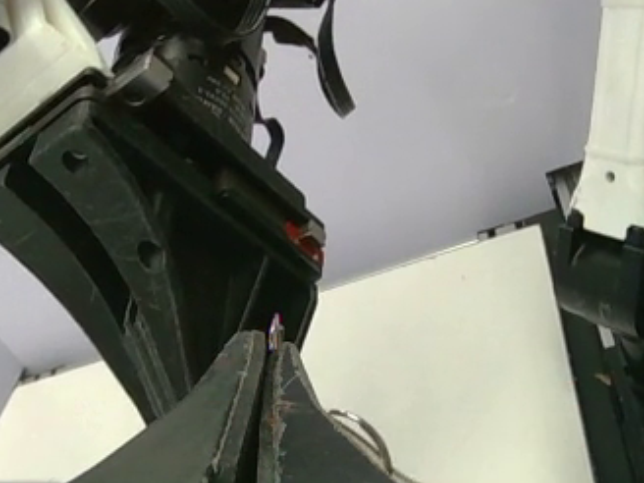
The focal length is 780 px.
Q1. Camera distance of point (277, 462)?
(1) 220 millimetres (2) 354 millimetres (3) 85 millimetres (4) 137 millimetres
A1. 3

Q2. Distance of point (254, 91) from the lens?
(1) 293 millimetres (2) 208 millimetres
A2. 1

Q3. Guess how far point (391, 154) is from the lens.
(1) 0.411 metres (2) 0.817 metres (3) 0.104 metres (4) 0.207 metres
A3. 2

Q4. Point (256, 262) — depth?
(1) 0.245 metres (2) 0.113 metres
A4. 1

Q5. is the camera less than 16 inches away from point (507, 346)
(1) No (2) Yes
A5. 1

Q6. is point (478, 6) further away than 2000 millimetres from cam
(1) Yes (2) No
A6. 2

